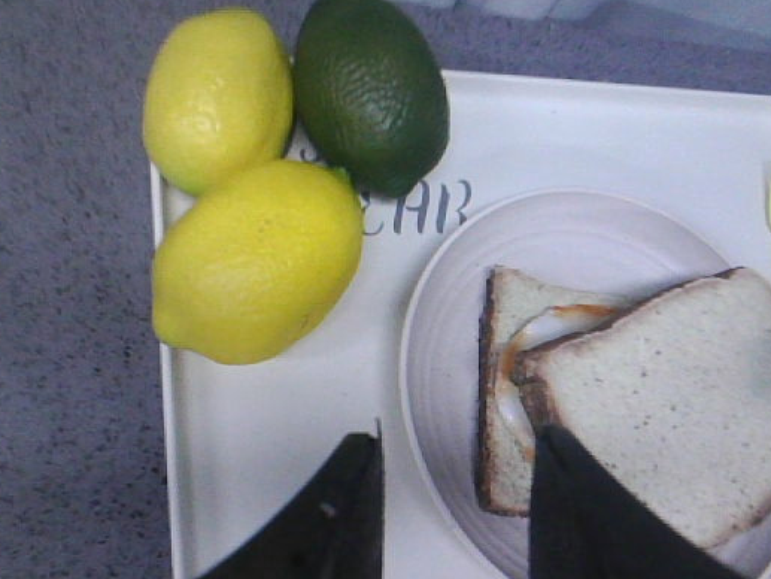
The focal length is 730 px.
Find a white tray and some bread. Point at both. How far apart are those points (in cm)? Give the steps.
White tray: at (251, 429), depth ≈ 28.6 cm
Bread: at (688, 396), depth ≈ 29.6 cm
Difference across the image ≈ 17.4 cm
Depth difference = 29.6 - 28.6 = 1.0 cm
Straight-line distance = √(difference across the image² + depth difference²) = √(17.4² + 1.0²) = 17.4 cm
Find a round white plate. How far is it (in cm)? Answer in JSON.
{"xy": [579, 239], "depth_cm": 36.3}
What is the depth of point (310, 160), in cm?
32.1
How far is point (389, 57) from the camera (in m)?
0.29
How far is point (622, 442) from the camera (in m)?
0.28
